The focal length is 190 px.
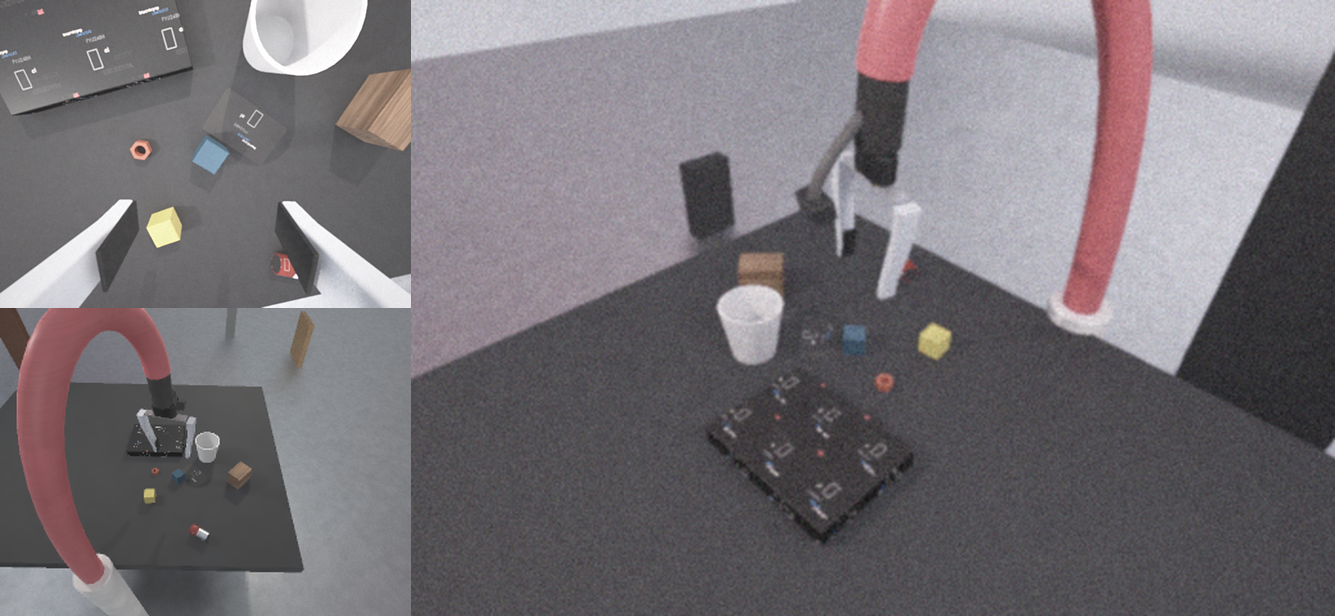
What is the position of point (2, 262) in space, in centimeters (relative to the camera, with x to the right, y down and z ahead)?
(-27.5, 14.8, 26.3)

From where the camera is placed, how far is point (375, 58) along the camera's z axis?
0.686 ft

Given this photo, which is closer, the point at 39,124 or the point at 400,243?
the point at 39,124

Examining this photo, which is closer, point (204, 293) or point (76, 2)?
point (76, 2)

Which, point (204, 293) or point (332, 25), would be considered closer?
point (332, 25)

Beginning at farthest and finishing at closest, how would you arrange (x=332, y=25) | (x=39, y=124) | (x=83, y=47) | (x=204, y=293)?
1. (x=204, y=293)
2. (x=39, y=124)
3. (x=83, y=47)
4. (x=332, y=25)

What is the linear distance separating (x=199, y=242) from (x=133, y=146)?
157 millimetres

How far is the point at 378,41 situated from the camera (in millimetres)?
204

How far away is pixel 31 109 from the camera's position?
18.8 centimetres

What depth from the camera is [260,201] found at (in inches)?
9.90

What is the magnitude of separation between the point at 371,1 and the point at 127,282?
0.448m

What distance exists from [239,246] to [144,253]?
13.1 centimetres

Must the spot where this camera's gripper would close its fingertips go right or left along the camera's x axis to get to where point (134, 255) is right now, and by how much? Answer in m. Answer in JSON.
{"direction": "left", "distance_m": 0.100}

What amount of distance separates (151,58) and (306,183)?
0.228 meters

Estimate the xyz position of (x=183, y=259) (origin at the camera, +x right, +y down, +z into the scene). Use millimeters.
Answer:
(-30, 148, 272)

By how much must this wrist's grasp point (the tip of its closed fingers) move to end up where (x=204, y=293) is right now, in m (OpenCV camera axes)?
(-0.001, 0.174, 0.178)

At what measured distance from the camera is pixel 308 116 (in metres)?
0.223

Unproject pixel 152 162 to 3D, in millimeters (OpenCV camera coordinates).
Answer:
(-64, 10, 232)

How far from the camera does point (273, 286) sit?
29.1 centimetres

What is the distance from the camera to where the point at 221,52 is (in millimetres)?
202

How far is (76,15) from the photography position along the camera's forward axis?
168 mm

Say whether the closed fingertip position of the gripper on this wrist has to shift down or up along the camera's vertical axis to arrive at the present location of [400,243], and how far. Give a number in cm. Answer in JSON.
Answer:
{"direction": "down", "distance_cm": 9.3}

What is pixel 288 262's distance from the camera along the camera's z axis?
0.255m

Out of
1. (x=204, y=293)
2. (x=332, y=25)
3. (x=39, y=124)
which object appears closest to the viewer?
(x=332, y=25)

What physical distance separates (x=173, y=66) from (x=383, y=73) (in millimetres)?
212

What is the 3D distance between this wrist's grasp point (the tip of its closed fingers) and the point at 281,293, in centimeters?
28.0

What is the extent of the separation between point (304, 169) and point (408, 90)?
0.388 ft
